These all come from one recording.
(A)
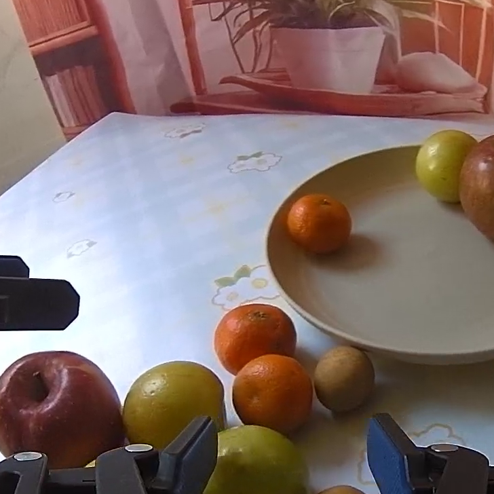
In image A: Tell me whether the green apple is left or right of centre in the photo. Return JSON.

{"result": "right"}

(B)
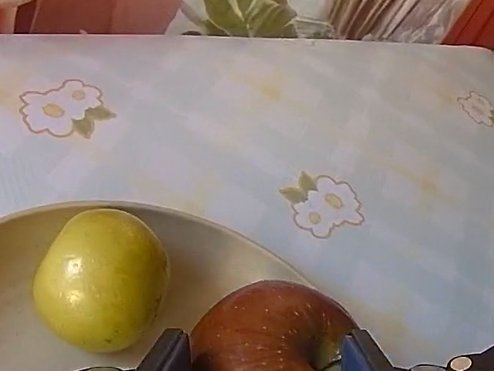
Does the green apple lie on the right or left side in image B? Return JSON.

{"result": "left"}

